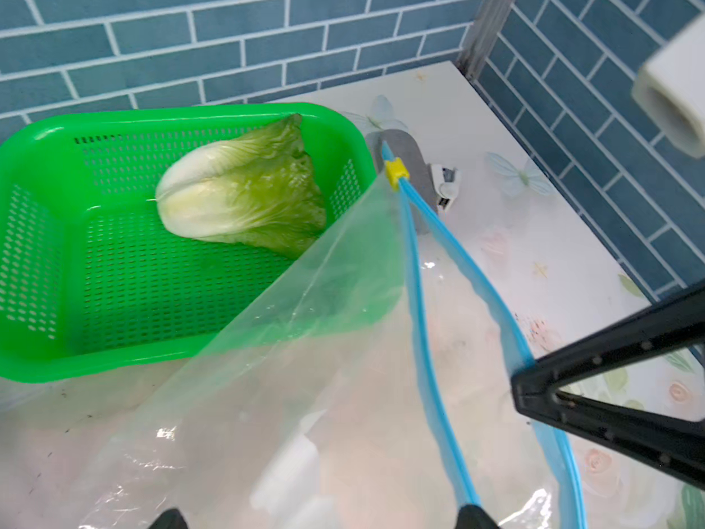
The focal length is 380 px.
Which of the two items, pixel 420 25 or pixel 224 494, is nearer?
pixel 224 494

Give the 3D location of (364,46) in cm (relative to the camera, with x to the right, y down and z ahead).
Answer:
(1.4, -31.3, 61.8)

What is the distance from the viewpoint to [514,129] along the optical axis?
71.0 cm

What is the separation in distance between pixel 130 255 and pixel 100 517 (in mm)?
248

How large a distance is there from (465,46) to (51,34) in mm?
625

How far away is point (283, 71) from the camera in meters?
0.58

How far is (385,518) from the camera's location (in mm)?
345

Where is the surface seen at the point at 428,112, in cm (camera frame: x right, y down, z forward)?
(11.7, -22.2, 63.5)

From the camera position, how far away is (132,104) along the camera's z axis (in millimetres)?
493

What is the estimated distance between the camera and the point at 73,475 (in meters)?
0.31

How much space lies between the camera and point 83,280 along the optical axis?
39.1 cm

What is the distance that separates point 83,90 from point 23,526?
0.44m

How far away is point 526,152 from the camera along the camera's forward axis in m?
0.70

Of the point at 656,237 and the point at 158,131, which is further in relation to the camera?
the point at 656,237

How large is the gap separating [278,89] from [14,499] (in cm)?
56.4

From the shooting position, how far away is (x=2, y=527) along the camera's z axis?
0.28 metres

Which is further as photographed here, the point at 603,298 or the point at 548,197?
the point at 548,197

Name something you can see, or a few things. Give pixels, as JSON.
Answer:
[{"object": "clear zipper bag", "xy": [319, 404]}, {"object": "clip", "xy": [398, 172]}]
